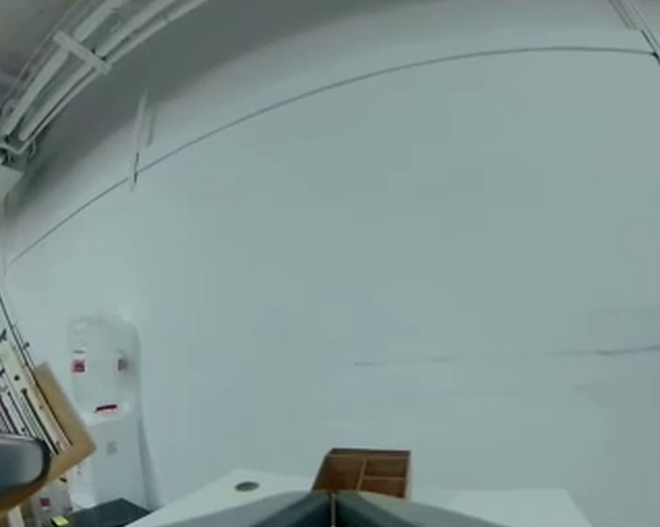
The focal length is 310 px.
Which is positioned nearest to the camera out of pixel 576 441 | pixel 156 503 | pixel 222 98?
pixel 576 441

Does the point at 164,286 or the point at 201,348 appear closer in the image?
the point at 201,348

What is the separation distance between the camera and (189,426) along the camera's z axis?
1.121 meters

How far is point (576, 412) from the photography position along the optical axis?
0.685 m

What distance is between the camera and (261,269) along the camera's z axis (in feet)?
3.845

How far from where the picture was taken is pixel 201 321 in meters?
1.221

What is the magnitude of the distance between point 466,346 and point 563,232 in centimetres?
46.3

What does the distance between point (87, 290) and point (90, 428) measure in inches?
37.18

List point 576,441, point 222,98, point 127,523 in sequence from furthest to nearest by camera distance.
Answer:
point 222,98 > point 127,523 > point 576,441

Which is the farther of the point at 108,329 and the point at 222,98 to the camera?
the point at 222,98

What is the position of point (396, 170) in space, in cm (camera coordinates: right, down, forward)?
(22.6, -32.5, 108.4)

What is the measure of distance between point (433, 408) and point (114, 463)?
1390mm

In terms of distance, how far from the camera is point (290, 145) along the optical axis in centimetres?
128.3

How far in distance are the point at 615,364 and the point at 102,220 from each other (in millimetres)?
2527

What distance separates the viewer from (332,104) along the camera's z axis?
1270 millimetres

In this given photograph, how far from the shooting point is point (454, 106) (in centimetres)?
107.9

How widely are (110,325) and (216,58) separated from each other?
1.611 metres

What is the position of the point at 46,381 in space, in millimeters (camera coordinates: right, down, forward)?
(-176, 62, 142)

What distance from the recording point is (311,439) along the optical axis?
931 mm

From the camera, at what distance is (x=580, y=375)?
2.336ft

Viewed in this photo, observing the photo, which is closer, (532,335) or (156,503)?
(532,335)

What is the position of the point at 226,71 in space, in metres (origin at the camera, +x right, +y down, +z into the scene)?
(-0.557, -1.092, 1.642)

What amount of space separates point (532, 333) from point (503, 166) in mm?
540
